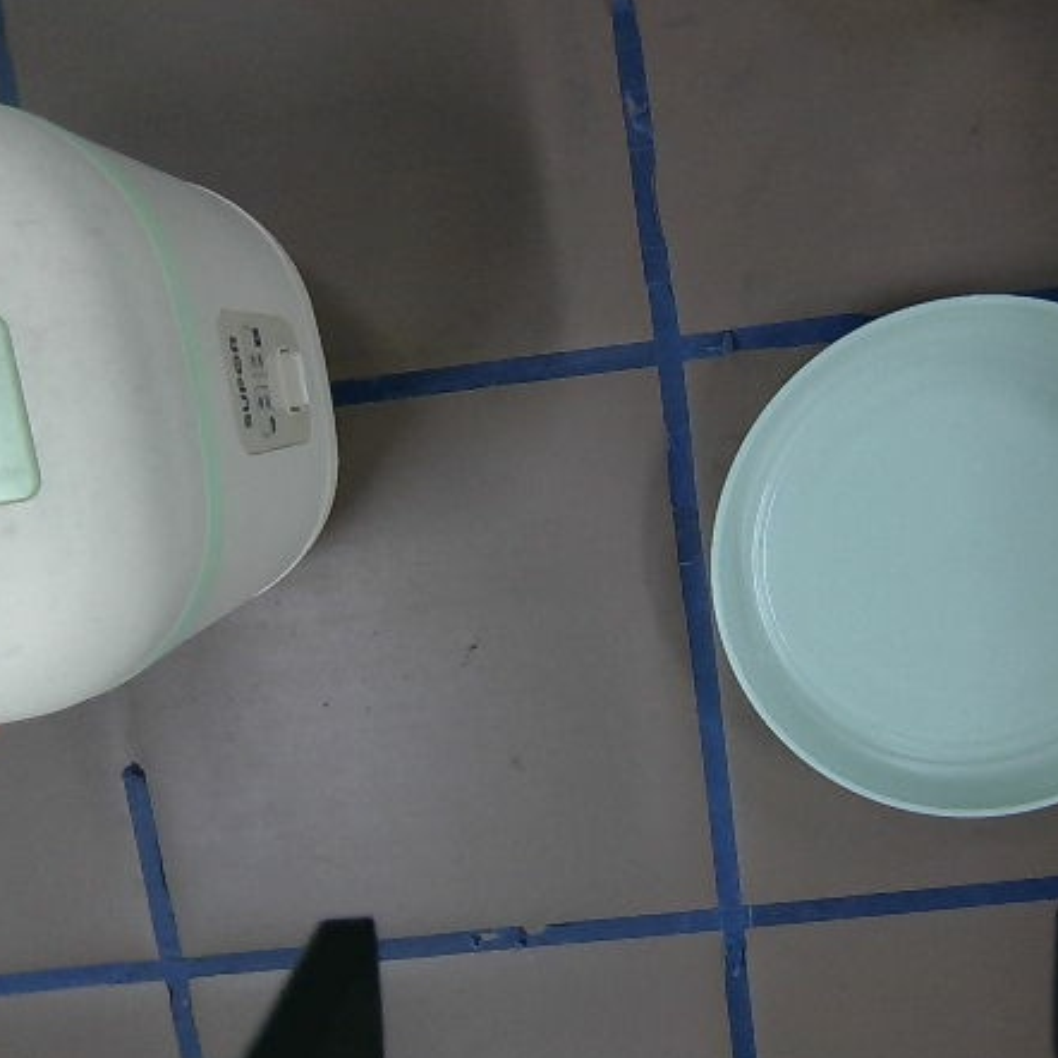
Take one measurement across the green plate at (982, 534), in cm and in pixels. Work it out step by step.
Physical size ≈ 20.1 cm
Edges: (980, 298), (980, 815)
Apparent size = 815 − 298 = 517 px
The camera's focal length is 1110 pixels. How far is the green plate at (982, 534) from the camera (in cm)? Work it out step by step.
Distance from the camera = focal length × physical size ÷ apparent size = 1110 × 20.1 ÷ 517 = 43.2 cm
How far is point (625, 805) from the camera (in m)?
0.467
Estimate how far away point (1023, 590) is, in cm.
43.7
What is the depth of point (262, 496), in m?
0.336
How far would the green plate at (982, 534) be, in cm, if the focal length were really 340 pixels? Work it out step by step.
Distance from the camera = focal length × physical size ÷ apparent size = 340 × 20.1 ÷ 517 = 13.2 cm
